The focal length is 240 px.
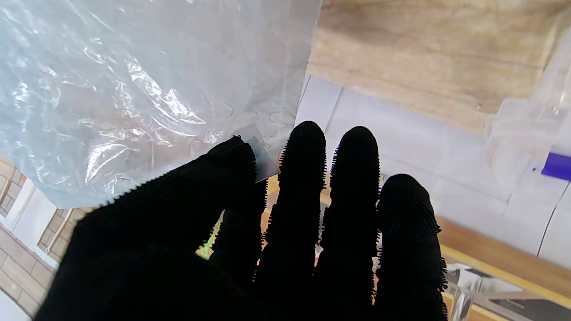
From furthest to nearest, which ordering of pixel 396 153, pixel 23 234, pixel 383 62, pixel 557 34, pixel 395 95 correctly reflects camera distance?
pixel 23 234
pixel 396 153
pixel 395 95
pixel 383 62
pixel 557 34

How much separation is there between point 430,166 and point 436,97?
11.3cm

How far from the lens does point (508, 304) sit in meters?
0.293

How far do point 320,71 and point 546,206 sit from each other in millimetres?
328

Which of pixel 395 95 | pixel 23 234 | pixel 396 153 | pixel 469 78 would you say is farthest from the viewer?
pixel 23 234

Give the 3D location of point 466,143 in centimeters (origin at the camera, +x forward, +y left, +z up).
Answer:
(31.5, -24.4, 3.3)

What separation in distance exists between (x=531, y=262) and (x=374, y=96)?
28.4 centimetres

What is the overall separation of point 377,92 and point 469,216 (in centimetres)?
20.1

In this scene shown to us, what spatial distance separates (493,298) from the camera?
297 millimetres

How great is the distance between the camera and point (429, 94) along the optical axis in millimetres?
248

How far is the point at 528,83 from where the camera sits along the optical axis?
0.556 ft

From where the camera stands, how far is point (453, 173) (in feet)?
1.048

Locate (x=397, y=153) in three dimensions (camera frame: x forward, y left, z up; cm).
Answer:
(33.5, -16.3, 2.1)

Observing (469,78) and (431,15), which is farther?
(469,78)

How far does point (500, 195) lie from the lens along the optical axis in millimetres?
307

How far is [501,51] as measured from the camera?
15.2cm

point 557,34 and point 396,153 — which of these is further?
point 396,153

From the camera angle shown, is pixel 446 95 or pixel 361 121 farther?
pixel 361 121

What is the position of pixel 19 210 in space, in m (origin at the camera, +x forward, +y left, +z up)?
(0.458, 0.498, -0.079)

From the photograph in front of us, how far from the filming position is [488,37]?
14.6 centimetres

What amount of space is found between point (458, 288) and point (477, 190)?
0.127 metres

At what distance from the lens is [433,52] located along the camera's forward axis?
0.181 m

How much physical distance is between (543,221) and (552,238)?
0.023 meters
